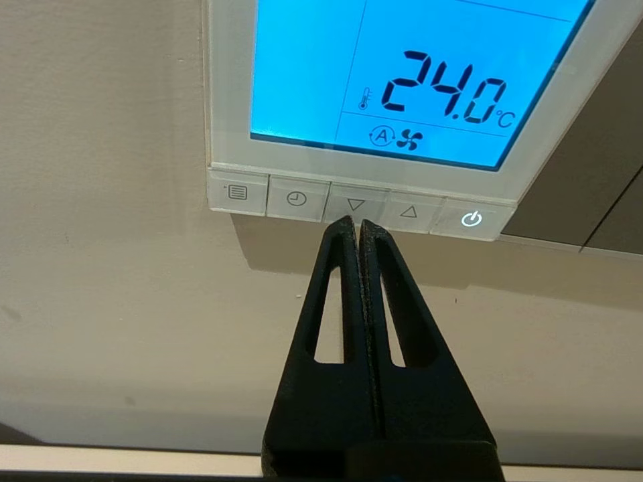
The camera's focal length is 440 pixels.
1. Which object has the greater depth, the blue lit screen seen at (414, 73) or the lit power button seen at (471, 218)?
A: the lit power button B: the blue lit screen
A
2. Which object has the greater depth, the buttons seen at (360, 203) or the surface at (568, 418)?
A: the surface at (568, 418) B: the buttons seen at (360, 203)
A
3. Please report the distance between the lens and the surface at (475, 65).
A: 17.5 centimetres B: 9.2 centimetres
B
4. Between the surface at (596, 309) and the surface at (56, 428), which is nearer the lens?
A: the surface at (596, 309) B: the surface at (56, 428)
A
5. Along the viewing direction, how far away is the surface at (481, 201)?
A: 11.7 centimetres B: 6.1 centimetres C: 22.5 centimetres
A
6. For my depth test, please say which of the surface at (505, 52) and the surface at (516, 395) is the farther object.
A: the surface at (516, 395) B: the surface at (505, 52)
A
